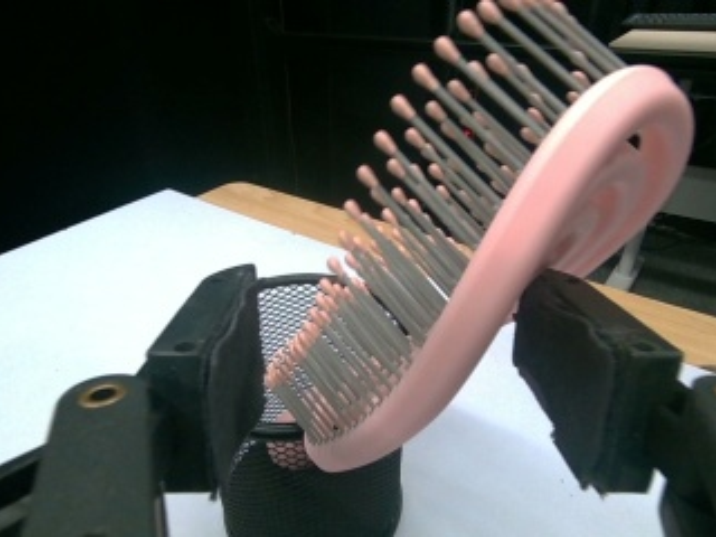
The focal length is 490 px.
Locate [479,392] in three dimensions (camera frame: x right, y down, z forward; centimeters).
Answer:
(7.1, 7.3, 28.7)

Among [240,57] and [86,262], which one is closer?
[86,262]

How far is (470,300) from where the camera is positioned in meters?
0.074

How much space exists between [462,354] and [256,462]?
0.113m

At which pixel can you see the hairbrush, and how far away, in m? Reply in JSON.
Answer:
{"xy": [544, 191], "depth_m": 0.072}

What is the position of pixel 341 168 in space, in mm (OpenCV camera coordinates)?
(-54, -315, 1540)

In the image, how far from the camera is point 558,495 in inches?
9.05

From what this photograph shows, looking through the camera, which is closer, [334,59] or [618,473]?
[618,473]

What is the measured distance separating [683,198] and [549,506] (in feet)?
4.804

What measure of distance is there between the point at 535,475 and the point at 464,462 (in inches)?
1.35

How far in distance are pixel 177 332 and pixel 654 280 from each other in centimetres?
179.0

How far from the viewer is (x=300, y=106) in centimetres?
141.9

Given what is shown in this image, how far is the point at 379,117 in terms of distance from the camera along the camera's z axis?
1466mm

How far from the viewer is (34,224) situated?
3.396 ft

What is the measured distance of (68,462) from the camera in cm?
5.3

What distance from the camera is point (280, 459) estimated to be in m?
0.160

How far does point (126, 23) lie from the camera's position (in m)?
1.085

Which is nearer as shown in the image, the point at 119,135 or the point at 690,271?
the point at 119,135
